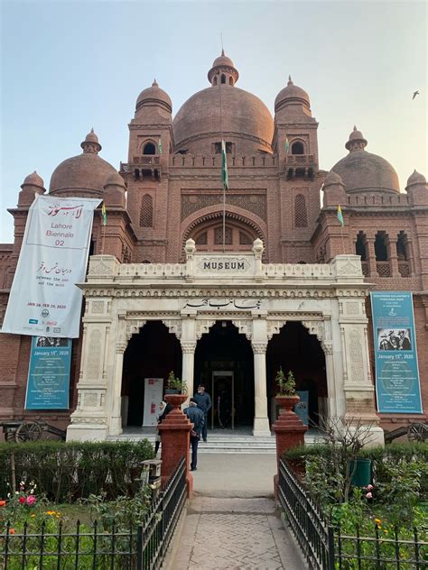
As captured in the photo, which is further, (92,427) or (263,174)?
(263,174)

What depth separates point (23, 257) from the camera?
1931cm

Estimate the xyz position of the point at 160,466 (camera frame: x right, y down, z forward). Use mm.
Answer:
(-962, 3257, 7699)

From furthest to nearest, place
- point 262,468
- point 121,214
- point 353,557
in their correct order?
1. point 121,214
2. point 262,468
3. point 353,557

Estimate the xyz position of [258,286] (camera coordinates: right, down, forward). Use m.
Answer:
(1.76, 0.05, 16.97)

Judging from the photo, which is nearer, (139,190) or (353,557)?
(353,557)

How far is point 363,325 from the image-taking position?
1652cm

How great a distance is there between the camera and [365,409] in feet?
51.5

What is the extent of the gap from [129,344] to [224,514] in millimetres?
14505

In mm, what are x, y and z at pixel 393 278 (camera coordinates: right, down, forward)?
(8231, -311, 19750)

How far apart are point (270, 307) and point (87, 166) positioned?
14.4 metres

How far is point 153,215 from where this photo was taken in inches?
917

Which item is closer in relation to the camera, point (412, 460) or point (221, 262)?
point (412, 460)

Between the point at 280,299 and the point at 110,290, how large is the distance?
676cm

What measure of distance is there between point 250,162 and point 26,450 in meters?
20.2

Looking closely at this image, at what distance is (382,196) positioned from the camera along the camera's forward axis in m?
21.1

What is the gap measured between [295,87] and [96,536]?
27753 mm

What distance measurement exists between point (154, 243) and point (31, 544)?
18978mm

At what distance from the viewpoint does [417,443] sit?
8742mm

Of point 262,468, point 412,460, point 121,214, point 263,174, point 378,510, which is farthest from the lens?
point 263,174

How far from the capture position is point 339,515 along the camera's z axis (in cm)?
501

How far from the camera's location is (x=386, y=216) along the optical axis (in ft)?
68.2

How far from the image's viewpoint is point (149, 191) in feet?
77.7
